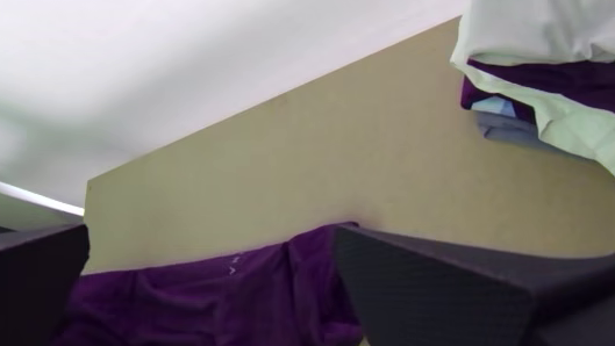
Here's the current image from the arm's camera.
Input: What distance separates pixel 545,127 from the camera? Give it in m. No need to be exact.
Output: 0.34
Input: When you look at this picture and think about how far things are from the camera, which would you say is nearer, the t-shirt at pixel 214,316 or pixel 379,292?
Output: pixel 379,292
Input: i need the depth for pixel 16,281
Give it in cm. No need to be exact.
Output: 6
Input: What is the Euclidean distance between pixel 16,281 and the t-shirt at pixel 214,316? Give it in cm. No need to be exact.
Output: 52
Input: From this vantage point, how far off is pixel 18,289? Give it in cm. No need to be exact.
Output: 6
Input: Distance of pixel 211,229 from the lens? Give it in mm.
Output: 616
